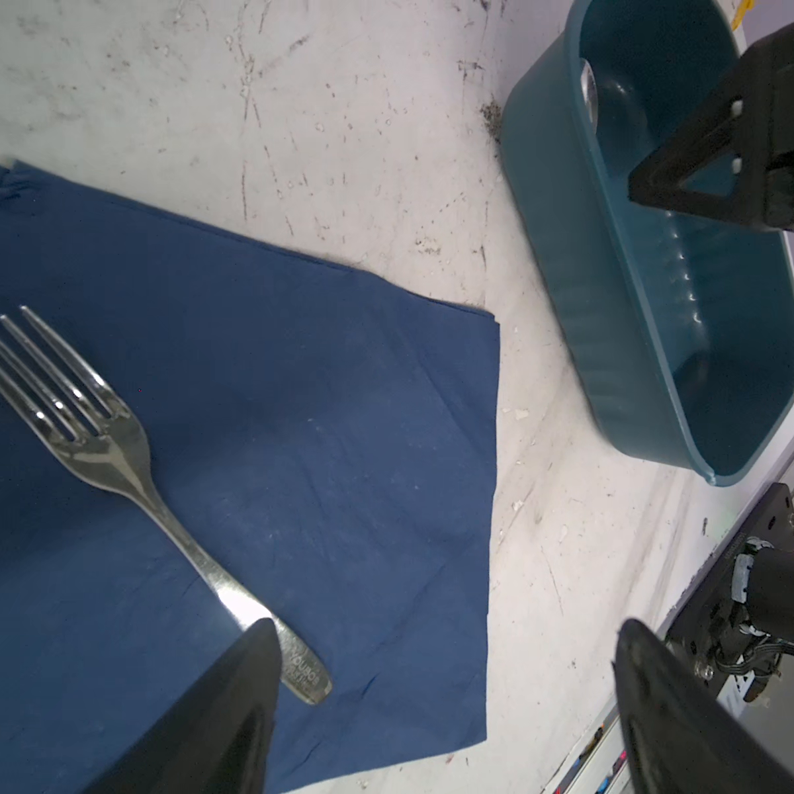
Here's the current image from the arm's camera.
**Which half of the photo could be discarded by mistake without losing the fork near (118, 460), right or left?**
Right.

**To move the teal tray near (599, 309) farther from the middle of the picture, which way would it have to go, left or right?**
Right.

